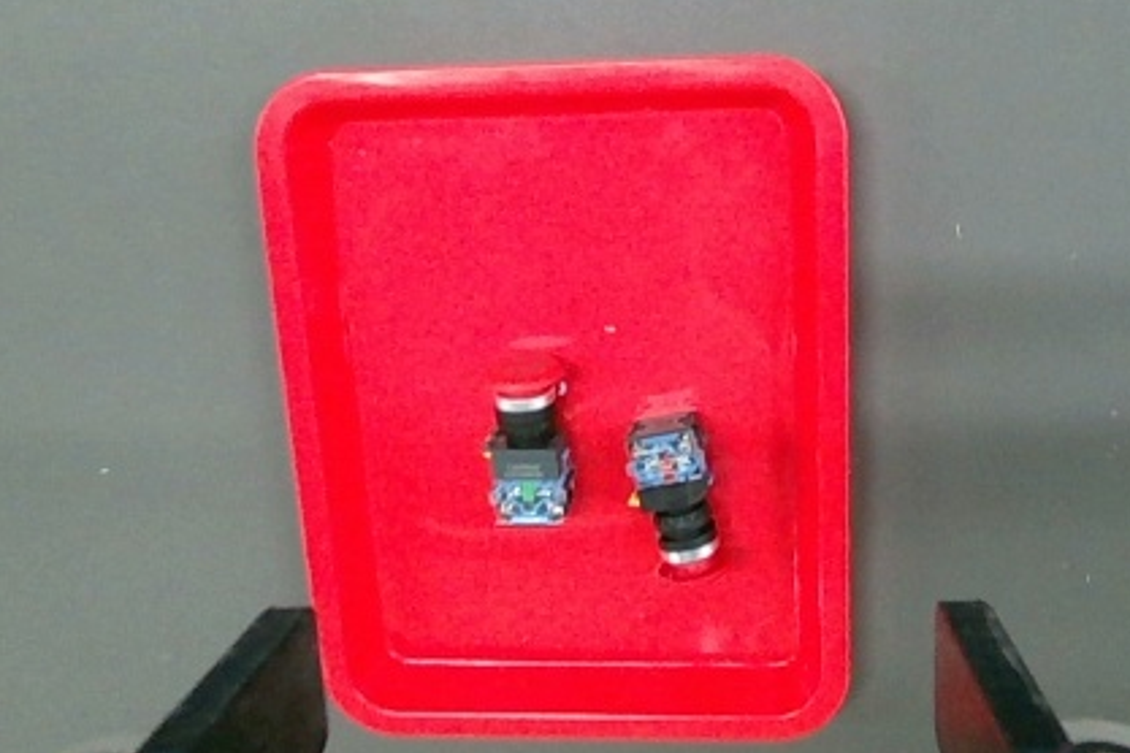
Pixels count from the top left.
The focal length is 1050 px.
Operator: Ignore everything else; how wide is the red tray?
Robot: About 10.6 in.
